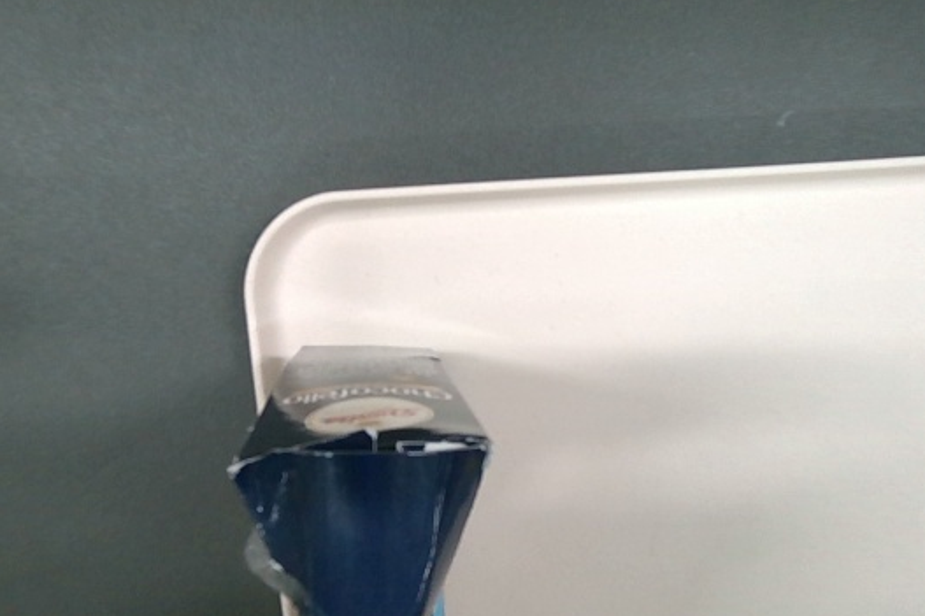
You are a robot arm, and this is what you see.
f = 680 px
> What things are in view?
A dark, worn box with printed text and a pale tray with rounded corners are in view.
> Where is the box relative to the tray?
At the tray's left edge
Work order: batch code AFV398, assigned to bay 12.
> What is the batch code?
The batch code is AFV398.
> Depth to the cookie box seen at x=362, y=495, please. (Unit: meters) Reply in plain English.
The cookie box seen at x=362, y=495 sits about 0.109 m away.
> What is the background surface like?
It is a plain, dark grey-green surface.
